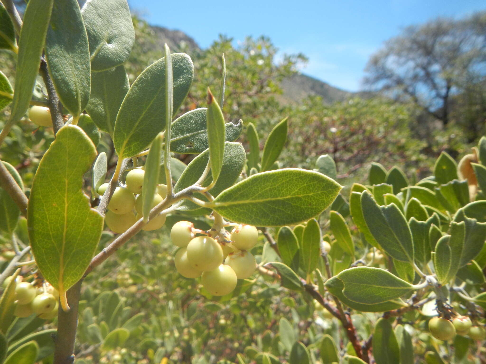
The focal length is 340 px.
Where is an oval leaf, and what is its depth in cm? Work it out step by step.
Location: (63, 210)
Opposite edges: (63, 308), (68, 125)
Size in the image = sqrt((68 - 63)**2 + (308 - 125)**2) = 183 px
Actual size ~ 3.4 cm
Depth = focal length * actual size / size in the image = 340 * 3.4 / 183 = 6.3 cm
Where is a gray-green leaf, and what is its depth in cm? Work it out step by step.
Location: (277, 197)
Opposite edges: (211, 206), (340, 188)
Size in the image = sqrt((340 - 211)**2 + (206 - 188)**2) = 130 px
Actual size ~ 2.6 cm
Depth = focal length * actual size / size in the image = 340 * 2.6 / 130 = 6.8 cm
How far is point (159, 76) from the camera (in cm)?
7.8
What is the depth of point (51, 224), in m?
0.064
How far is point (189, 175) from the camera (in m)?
0.082
